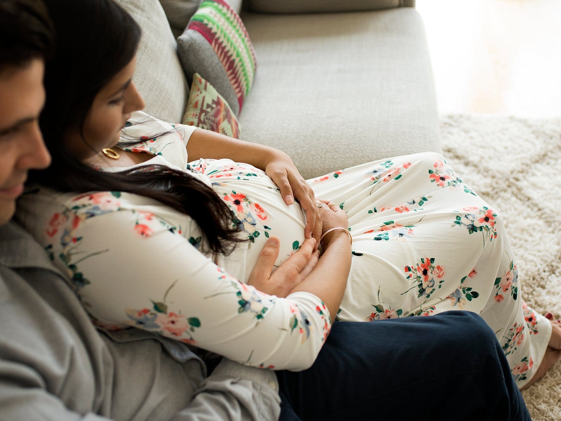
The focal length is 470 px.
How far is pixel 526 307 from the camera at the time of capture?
4.24 ft

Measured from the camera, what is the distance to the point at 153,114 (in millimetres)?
1376

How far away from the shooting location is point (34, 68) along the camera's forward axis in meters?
0.59

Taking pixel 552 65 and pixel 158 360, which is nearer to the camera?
pixel 158 360

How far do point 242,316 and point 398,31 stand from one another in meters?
1.87

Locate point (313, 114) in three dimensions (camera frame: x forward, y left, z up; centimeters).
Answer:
(173, -12, 35)

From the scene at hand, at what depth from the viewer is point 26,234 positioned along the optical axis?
26.8 inches

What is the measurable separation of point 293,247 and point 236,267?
17 centimetres

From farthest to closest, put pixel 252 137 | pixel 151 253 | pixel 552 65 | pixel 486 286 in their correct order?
pixel 552 65, pixel 252 137, pixel 486 286, pixel 151 253

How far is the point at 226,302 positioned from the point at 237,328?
0.16ft

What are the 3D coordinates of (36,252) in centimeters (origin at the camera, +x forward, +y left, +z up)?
(67, 34, -6)

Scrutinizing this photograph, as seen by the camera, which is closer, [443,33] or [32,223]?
[32,223]

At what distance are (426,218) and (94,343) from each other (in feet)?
2.64

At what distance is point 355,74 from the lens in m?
1.92

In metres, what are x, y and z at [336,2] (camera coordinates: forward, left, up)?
(2.32, -0.28, 1.03)

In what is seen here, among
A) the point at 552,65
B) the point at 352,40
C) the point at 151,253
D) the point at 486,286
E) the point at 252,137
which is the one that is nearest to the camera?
the point at 151,253

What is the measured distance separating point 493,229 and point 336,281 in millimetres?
451

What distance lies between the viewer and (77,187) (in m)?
0.72

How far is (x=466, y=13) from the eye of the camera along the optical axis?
356 centimetres

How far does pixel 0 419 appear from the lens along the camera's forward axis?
545 millimetres

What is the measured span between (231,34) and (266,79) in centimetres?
27

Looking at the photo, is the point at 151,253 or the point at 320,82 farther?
the point at 320,82

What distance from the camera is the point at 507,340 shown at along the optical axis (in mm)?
1197
